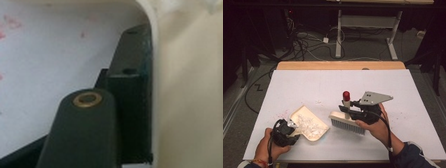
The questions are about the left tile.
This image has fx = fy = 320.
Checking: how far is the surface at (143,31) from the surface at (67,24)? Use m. 0.043 meters
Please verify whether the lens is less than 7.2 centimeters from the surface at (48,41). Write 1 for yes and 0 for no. 0
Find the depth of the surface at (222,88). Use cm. 9.2 centimeters
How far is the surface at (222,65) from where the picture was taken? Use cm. 9.3 centimeters
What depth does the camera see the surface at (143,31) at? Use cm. 9.0 centimeters
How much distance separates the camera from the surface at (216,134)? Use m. 0.091 meters
